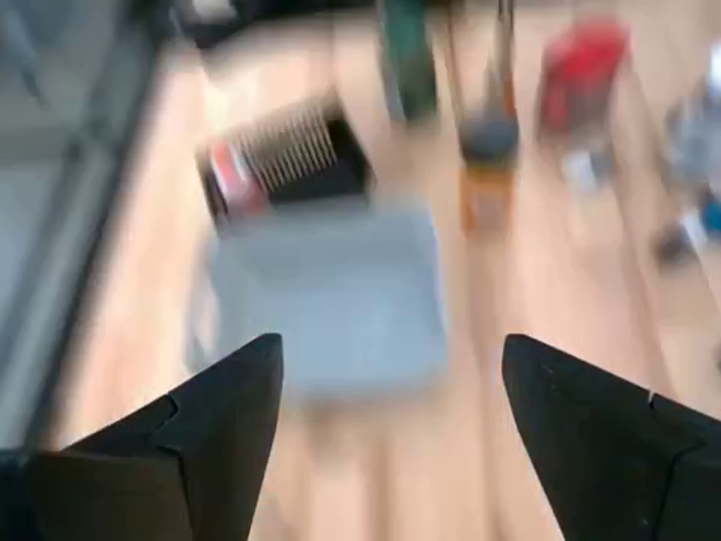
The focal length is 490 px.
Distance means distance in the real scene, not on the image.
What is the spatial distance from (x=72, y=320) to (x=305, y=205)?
263 millimetres

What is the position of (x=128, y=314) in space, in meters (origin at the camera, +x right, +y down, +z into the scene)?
(-0.236, 0.045, 0.487)

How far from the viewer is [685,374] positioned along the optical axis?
1.199ft

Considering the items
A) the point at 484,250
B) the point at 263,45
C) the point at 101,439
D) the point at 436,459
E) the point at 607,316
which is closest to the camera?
the point at 101,439

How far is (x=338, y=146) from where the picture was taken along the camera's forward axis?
1.719 ft

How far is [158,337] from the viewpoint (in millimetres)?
469

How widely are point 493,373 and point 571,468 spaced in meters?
0.324

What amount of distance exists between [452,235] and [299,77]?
30.6 cm

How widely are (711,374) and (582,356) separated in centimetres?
8.9

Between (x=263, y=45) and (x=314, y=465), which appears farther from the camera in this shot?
(x=263, y=45)

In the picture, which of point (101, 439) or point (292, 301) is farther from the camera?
point (292, 301)

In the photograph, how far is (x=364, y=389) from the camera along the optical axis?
404mm

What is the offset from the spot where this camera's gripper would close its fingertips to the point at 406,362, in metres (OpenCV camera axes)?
(0.030, 0.058, 0.300)

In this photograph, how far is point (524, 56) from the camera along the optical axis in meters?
0.555

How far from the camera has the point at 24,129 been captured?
207.9 cm

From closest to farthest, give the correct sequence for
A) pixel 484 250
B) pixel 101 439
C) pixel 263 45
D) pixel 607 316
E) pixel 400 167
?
1. pixel 101 439
2. pixel 607 316
3. pixel 484 250
4. pixel 400 167
5. pixel 263 45

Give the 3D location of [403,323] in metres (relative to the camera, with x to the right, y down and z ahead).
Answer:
(0.037, 0.047, 0.426)

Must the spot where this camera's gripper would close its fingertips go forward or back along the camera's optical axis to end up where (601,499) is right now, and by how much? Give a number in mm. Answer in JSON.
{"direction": "back", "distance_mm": 37}

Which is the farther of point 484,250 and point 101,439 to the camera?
point 484,250

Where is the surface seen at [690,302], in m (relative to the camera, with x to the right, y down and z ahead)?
(0.264, 0.026, 0.390)

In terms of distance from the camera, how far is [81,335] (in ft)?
1.591

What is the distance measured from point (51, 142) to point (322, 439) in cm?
216.1

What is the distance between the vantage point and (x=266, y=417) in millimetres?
92

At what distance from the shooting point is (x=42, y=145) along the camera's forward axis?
2.014 metres

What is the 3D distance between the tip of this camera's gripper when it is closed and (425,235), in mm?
294

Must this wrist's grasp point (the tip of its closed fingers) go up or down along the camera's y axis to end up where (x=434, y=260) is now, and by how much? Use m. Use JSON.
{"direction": "up", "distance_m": 0.028}

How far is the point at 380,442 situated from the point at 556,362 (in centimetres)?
31.9
